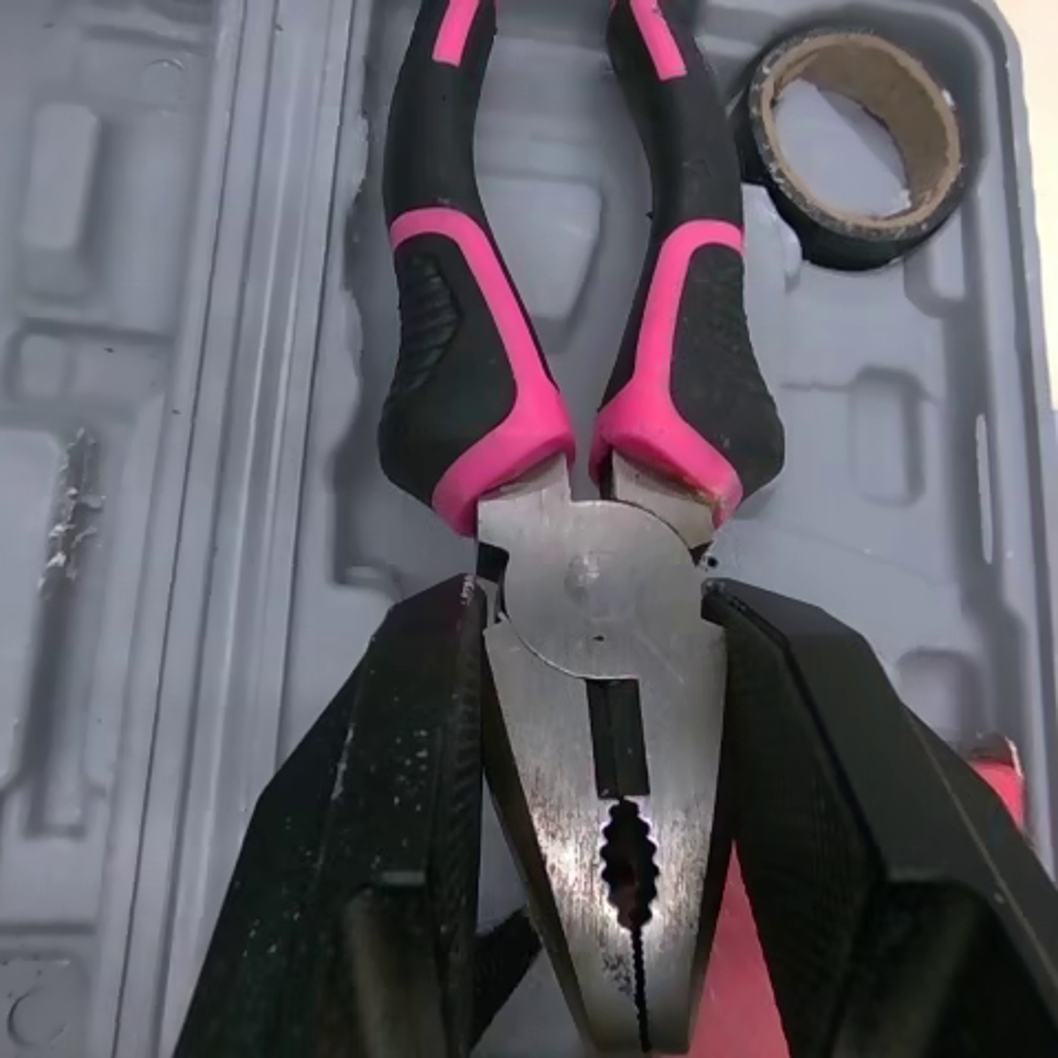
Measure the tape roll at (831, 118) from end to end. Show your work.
Physical span: about 4.3 cm
Edges: (774, 45), (925, 239)
Span in pixels = sqrt((925 - 774)^2 + (239 - 45)^2) = 246 px
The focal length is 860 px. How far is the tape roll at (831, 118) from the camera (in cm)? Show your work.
Depth = focal length * physical span / span in pixels = 860 * 4.3 / 246 = 15.0 cm
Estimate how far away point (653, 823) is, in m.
0.078
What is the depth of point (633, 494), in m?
0.095
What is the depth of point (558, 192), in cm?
14.4
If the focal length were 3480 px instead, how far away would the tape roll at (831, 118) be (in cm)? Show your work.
Depth = focal length * physical span / span in pixels = 3480 * 4.3 / 246 = 60.8 cm
